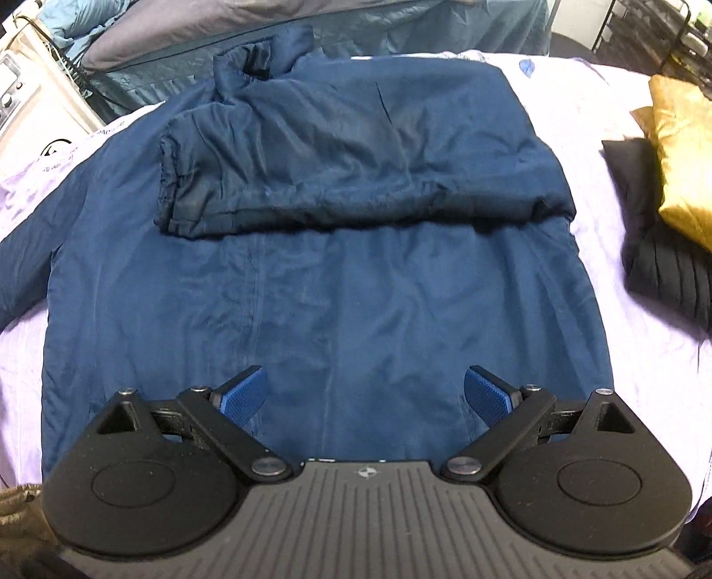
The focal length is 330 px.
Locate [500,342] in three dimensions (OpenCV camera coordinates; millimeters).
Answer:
(97, 30, 222)

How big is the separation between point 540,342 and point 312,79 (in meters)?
0.31

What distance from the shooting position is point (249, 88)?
26.9 centimetres

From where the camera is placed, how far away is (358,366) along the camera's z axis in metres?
0.23

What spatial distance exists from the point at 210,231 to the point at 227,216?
0.90 inches

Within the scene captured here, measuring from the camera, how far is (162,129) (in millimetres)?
290

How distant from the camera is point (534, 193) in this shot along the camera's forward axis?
0.23m

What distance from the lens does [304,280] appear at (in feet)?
0.84

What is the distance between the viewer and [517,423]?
0.235 feet

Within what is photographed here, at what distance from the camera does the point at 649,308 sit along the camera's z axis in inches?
9.41

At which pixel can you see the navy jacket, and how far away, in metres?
(329, 276), 0.256 metres

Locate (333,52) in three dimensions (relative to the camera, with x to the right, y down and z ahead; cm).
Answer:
(-7.6, -61.4, 65.7)

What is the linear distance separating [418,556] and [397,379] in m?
0.18

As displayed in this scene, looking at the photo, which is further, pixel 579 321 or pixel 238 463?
pixel 579 321

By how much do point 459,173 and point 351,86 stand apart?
13.5 centimetres

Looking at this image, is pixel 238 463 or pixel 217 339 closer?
pixel 238 463

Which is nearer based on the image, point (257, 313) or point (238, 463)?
point (238, 463)

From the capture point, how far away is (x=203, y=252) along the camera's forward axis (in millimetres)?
272
